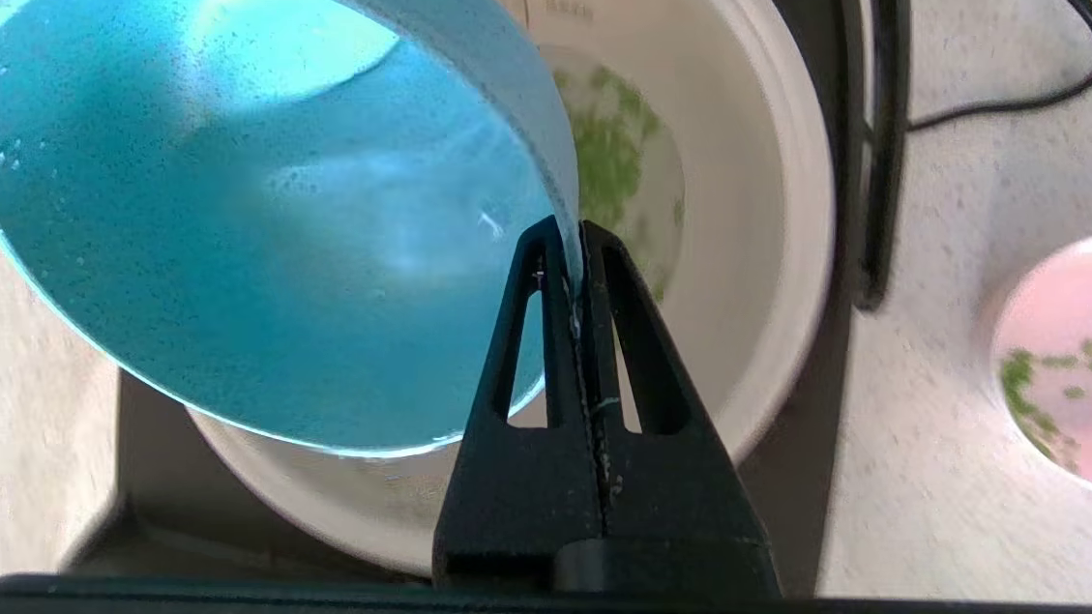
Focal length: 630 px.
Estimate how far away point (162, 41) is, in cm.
12.2
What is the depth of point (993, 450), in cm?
31.9
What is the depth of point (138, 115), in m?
0.13
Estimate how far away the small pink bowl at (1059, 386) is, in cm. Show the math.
Physical size ≈ 10.8 cm
Opposite edges: (1059, 251), (1059, 466)
Size in the image = 466 - 251 = 215 px
Depth = focal length * physical size / size in the image = 630 * 10.8 / 215 = 31.6 cm
